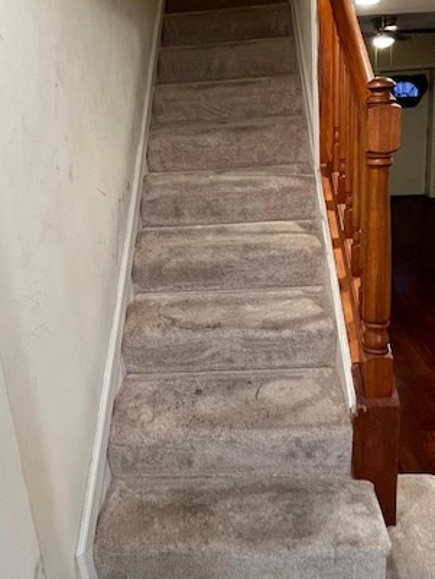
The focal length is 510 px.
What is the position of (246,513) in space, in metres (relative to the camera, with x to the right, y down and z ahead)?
(0.08, 0.60, 1.48)

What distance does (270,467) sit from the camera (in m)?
1.59

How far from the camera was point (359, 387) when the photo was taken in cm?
151

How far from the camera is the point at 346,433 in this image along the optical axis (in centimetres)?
153

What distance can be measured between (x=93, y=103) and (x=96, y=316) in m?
0.67

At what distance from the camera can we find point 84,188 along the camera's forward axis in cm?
150

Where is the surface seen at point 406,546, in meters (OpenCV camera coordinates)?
(0.54, 0.72, 1.53)

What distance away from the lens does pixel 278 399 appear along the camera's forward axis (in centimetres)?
165

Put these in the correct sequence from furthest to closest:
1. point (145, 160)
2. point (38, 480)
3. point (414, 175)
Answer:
1. point (414, 175)
2. point (145, 160)
3. point (38, 480)

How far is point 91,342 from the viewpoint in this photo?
1539 mm

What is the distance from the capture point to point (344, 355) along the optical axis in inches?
66.1

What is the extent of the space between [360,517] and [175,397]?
64 cm

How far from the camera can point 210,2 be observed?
9.66 ft

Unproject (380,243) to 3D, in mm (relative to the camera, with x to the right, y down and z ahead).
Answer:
(436, -129, 1350)

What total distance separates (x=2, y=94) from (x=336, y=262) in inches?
47.3

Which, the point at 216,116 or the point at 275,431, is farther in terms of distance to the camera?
the point at 216,116

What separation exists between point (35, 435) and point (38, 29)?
0.94 metres

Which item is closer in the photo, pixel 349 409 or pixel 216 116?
pixel 349 409

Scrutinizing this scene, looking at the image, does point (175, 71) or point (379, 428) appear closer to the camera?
point (379, 428)

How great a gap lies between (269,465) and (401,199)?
19.6ft

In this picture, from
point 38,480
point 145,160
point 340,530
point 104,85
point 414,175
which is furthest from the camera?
point 414,175

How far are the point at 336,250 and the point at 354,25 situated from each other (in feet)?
2.46

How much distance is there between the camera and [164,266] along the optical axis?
6.41 feet
